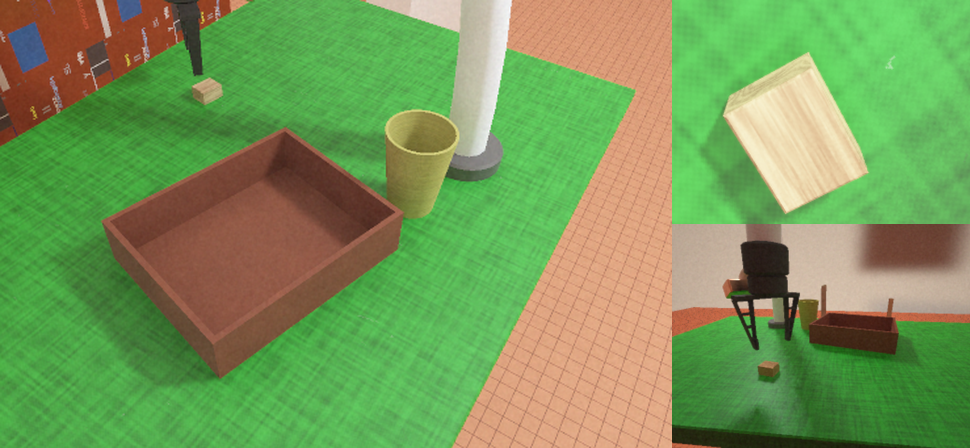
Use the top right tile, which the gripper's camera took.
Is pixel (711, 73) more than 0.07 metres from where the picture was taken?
yes
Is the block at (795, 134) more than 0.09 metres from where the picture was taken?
yes
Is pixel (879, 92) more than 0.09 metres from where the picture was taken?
yes
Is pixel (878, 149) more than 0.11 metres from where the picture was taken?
yes
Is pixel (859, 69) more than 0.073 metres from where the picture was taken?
yes
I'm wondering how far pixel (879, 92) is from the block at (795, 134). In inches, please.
1.2 inches
